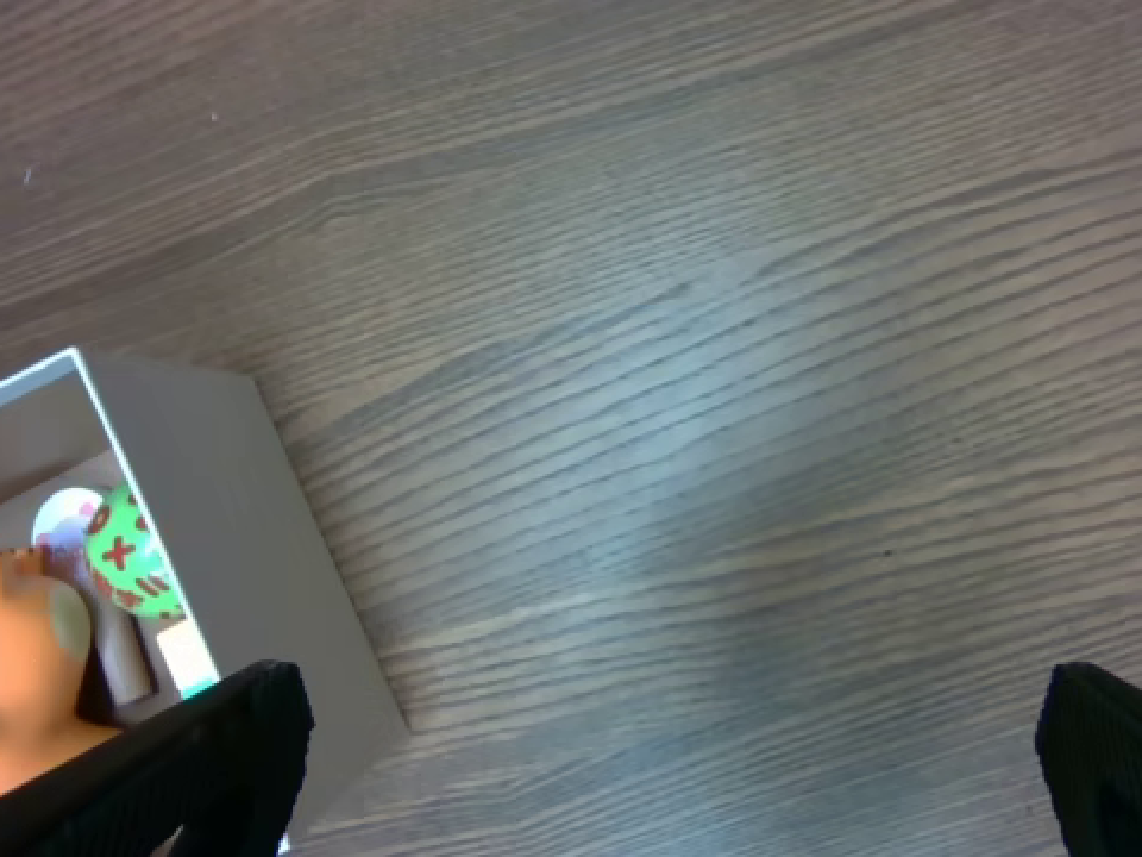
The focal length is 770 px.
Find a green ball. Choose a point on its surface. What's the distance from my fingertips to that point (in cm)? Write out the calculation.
Where the fingertips would meet: pixel (660, 709), depth ≈ 9.5 cm
Green ball: pixel (132, 572), depth ≈ 29.7 cm
Ahead = object depth - fingertip depth = 29.7 - 9.5 = 20.2 cm
Right of the fingertips ≈ -20.6 cm
Down from the fingertips ≈ 2.2 cm
Distance = √(ahead² + right² + down²) = √(20.2² + (-20.6)² + 2.2²) = 28.9 cm
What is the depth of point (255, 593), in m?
0.294
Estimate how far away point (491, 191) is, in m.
0.361
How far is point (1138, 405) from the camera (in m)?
0.337
